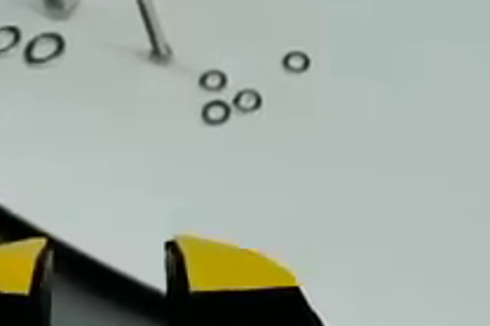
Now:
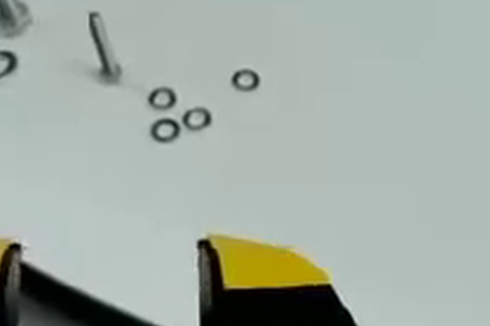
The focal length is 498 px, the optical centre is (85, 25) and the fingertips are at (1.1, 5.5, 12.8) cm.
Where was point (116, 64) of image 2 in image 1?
[166, 45]
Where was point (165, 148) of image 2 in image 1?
[215, 131]
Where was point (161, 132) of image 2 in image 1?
[212, 114]
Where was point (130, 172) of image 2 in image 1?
[178, 155]
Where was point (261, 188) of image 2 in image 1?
[309, 172]
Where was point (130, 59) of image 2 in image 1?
[179, 41]
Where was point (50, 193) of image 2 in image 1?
[100, 176]
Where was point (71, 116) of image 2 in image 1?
[120, 98]
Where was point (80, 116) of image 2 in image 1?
[129, 98]
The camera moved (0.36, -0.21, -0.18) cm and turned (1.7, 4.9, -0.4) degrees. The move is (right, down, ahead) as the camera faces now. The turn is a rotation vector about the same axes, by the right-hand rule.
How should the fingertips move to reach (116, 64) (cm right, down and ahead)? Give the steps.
Same point in image 1: (166, 45)
Lens distortion: small
Corrected for the turn = (166, 45) rotated by (-1.7, -4.9, 0.4) degrees = (123, 60)
Disparity in x = 123 - 116 = 7 px, too small to triangulate
Depth by eye ≈ 36.1 cm
Right of the camera = (x - centre x) × depth / focal length = (116 - 85) × 36.1 / 498 = 2.2 cm
Down from the camera = (y - centre y) × depth / focal length = (64 - 25) × 36.1 / 498 = 2.8 cm
Offset = (right, down, depth) - fingertips = (2.2, 2.8, 36.1) - (1.1, 5.5, 12.8) = (1.1, -2.7, 23.3) cm
Is that point where the fingertips would close? no
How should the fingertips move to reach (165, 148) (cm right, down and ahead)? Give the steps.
Same point in image 1: (215, 131)
Lens distortion: small
Corrected for the turn = (215, 131) rotated by (-1.7, -4.9, 0.4) degrees = (170, 145)
Disparity in x = 170 - 165 = 5 px, too small to triangulate
Depth by eye ≈ 31.3 cm
Right of the camera ≈ 5.2 cm
Down from the camera ≈ 8.0 cm
Offset = (right, down, depth) - fingertips = (5.2, 8.0, 31.3) - (1.1, 5.5, 12.8) = (4.1, 2.5, 18.5) cm
Is that point where the fingertips would close? no
